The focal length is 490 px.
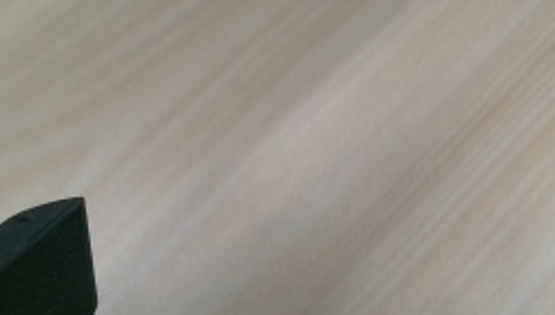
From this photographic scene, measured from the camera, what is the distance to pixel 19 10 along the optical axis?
23.4 cm

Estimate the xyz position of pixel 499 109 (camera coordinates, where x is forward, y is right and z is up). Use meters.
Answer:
(0.183, 0.083, 0.018)

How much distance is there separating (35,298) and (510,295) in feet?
0.448

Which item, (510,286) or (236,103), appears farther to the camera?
(236,103)

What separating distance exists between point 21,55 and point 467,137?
192 millimetres

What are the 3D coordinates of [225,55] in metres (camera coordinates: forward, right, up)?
(0.208, -0.022, 0.043)

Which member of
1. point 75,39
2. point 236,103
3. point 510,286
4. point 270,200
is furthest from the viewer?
point 75,39

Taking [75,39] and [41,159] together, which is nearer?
[41,159]

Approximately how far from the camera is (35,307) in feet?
0.240

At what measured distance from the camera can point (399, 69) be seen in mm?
196

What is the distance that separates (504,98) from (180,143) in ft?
0.408

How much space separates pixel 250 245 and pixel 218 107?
59 mm

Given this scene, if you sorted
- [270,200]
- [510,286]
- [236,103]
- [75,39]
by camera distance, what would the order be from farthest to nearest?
[75,39] > [236,103] > [270,200] > [510,286]

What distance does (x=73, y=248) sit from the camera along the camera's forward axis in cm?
8.5

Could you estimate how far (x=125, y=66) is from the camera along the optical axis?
211 mm

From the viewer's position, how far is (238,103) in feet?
0.643

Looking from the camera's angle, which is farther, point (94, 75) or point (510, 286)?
point (94, 75)

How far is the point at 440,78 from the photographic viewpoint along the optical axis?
192 mm

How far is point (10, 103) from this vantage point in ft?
0.682

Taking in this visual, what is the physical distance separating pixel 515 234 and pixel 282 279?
0.259ft

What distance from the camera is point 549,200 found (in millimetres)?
164

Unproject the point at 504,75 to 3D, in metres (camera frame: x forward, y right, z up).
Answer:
(0.190, 0.088, 0.031)
